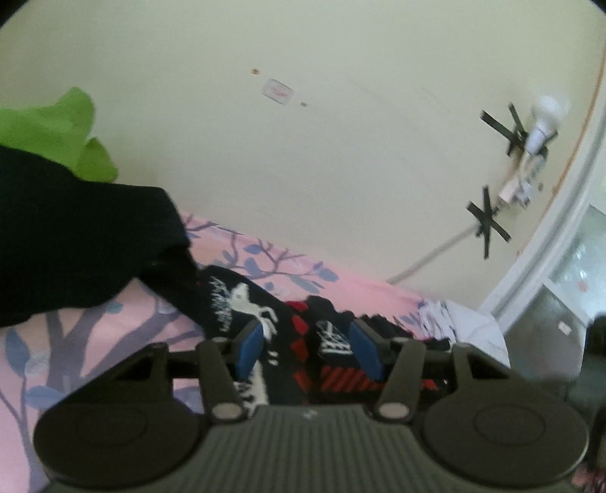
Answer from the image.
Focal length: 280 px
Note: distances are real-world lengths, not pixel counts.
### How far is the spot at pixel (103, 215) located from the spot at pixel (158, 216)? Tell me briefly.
Looks like 5.2 centimeters.

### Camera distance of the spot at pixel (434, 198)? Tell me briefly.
45.6 centimeters.

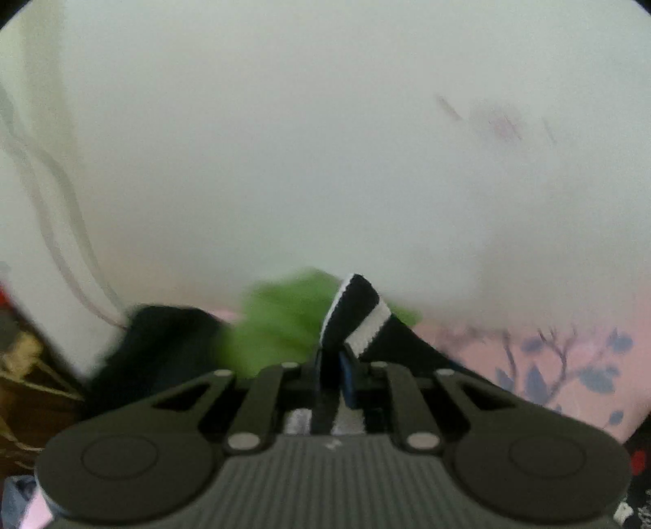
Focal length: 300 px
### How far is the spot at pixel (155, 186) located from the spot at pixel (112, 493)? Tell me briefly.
Looks like 33.5 centimeters.

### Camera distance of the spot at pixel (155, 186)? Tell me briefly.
29.0 centimeters.

